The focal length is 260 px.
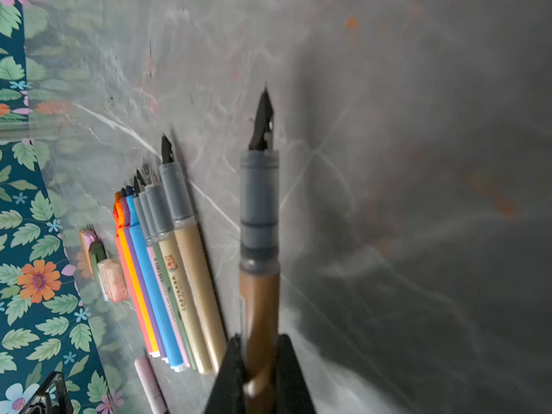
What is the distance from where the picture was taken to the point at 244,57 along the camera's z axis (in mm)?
88

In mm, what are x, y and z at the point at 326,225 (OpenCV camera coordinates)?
(15, 5, 83)

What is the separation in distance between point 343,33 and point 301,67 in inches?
0.54

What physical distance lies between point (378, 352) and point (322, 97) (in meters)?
0.071

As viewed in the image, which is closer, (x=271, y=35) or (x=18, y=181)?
(x=271, y=35)

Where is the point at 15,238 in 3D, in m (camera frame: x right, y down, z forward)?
(-0.698, 0.079, 0.656)

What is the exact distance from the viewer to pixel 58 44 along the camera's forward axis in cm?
24.6

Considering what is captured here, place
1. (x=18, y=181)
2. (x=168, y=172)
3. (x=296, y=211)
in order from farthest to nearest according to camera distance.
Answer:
(x=18, y=181) > (x=168, y=172) > (x=296, y=211)

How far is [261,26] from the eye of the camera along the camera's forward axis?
80mm

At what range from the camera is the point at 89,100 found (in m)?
0.218

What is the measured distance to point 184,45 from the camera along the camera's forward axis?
10.8cm

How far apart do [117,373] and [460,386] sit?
62.6cm

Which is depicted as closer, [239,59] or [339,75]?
[339,75]

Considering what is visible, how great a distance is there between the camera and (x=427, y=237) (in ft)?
0.212

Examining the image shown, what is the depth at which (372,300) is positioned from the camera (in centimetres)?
7.9

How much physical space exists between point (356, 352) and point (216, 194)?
0.257ft

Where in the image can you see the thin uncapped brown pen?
(259, 289)

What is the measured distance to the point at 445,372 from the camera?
7.0 centimetres
